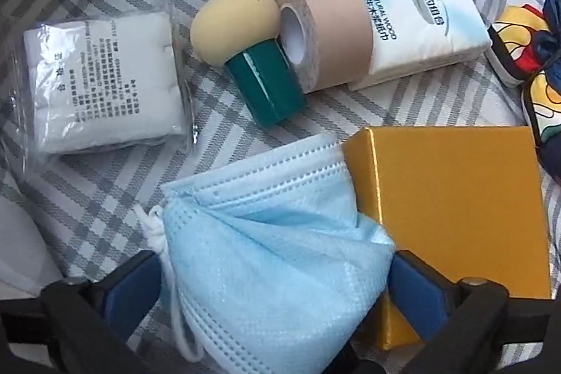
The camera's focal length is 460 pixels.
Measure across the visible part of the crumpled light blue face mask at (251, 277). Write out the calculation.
Real size ≈ 7.7 cm
Edge pixels: (165, 306), (387, 234)
Size in pixels = √((387 − 165)² + (306 − 234)²) = 233 px
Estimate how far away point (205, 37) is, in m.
0.171
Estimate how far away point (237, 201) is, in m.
0.144
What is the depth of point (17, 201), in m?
0.145
